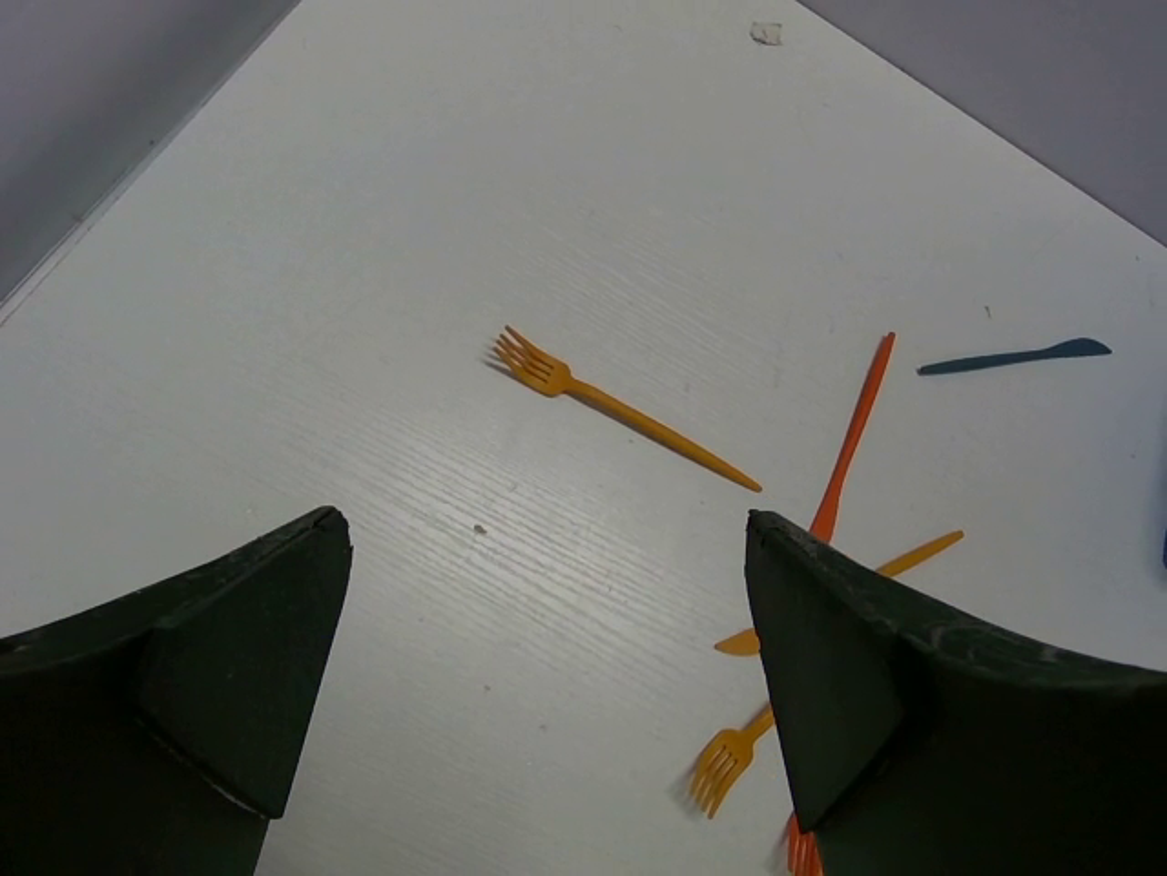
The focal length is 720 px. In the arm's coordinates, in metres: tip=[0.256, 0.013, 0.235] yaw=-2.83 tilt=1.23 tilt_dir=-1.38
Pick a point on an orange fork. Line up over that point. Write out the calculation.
Orange fork: at (620, 411)
Spot straight below the gripper: (423, 619)
Error right in the picture ≈ 0.104 m
Error up in the picture ≈ 0.119 m
Picture right, in the arm's axes = (cos(yaw), sin(yaw)) = (cos(-2.83), sin(-2.83)) = (-0.952, -0.307)
Picture up, in the arm's axes = (-sin(yaw), cos(yaw)) = (0.307, -0.952)
Move = error right · picture right + error up · picture up = 0.104 · (-0.952, -0.307) + 0.119 · (0.307, -0.952) = (-0.062, -0.145) m
Target = tip + move = (0.256, 0.013) + (-0.062, -0.145) = (0.194, -0.132) m
Length of the move = √((-0.062)² + (-0.145)²) = 0.158 m
Lined up to begin with (within 0.02 m)? 0.158 ≥ 0.02, so no
